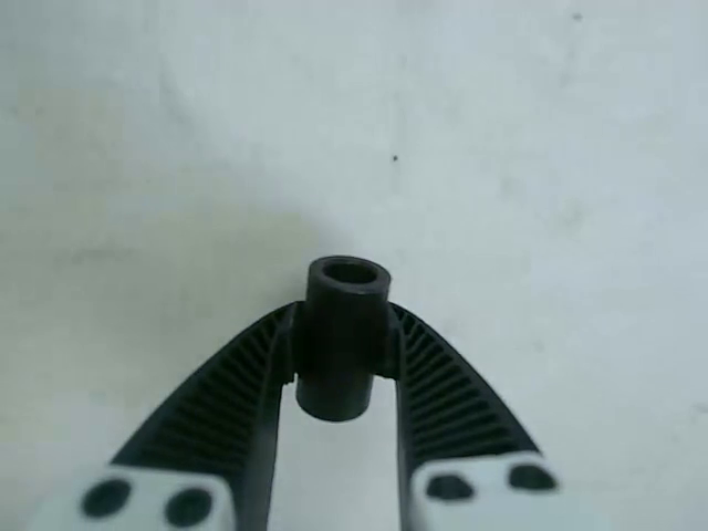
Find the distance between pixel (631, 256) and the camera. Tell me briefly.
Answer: 13 centimetres.
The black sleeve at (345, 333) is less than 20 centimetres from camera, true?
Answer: Yes
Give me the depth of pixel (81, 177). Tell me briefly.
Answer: Roughly 13 centimetres.
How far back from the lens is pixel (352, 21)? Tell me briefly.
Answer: Looks like 11 centimetres.
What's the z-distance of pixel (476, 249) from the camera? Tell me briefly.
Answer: It's about 13 centimetres away.
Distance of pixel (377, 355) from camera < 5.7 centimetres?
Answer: No
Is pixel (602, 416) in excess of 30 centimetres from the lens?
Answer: No
